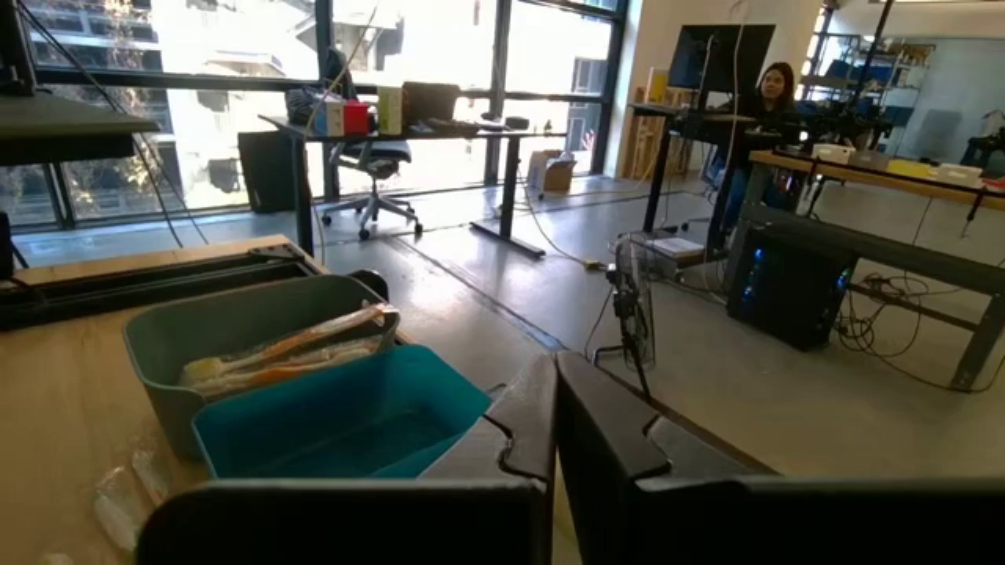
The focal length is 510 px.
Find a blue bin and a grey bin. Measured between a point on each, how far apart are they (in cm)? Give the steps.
Blue bin: pixel (368, 418), depth ≈ 44.1 cm
Grey bin: pixel (217, 324), depth ≈ 47.0 cm
Offset in the image plane ≈ 16.9 cm
Depth offset = 47.0 - 44.1 = 2.9 cm
Total distance = √(offset in the image plane² + depth offset²) = √(16.9² + 2.9²) = 17.1 cm
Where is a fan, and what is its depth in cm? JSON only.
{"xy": [625, 273], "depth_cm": 193.3}
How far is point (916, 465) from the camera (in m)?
1.765
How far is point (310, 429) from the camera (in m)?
0.406
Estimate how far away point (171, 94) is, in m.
2.975
